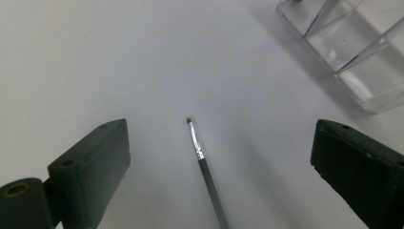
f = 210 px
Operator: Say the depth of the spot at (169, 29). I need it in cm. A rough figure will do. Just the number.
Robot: 20
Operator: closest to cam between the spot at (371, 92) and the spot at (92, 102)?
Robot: spot at (371, 92)
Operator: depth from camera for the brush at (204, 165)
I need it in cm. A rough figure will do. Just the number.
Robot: 16
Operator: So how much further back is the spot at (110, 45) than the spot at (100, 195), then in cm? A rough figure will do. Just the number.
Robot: 13
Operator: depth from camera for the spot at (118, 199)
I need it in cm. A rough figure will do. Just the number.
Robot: 16
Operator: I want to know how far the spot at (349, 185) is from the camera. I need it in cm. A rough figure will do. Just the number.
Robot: 8
